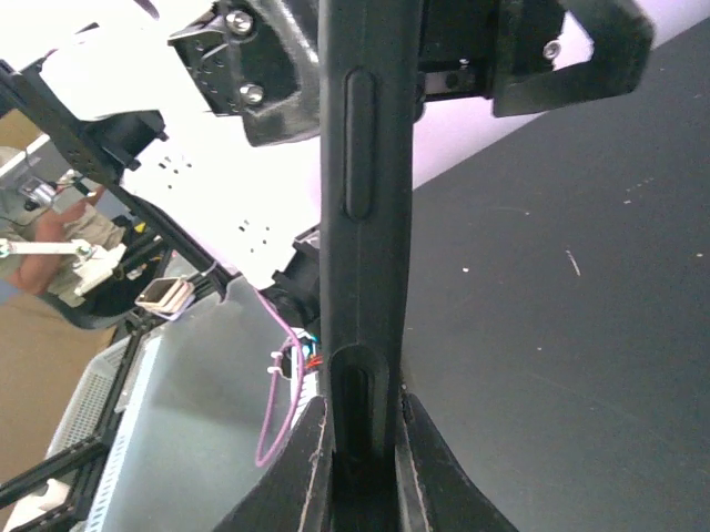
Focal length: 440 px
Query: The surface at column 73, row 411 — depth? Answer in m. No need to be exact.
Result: About 1.20 m.
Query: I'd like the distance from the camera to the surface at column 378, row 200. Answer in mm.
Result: 61 mm from the camera.
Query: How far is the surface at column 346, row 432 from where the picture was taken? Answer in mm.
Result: Estimated at 74 mm.
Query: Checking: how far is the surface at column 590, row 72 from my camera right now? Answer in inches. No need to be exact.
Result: Depth: 5 in.
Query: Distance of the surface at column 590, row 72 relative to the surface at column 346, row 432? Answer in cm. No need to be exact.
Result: Approximately 12 cm.
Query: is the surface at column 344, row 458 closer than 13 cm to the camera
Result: Yes.
